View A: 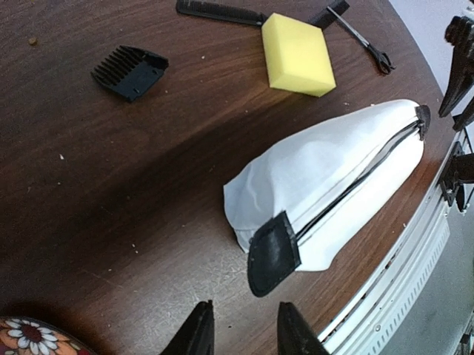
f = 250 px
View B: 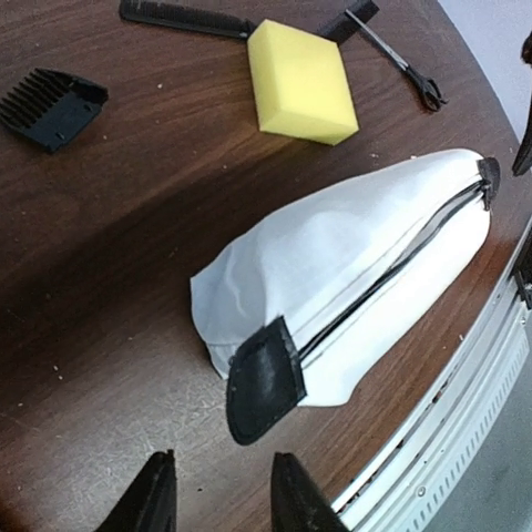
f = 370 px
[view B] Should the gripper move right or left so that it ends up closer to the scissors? Right
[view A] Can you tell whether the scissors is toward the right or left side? Right
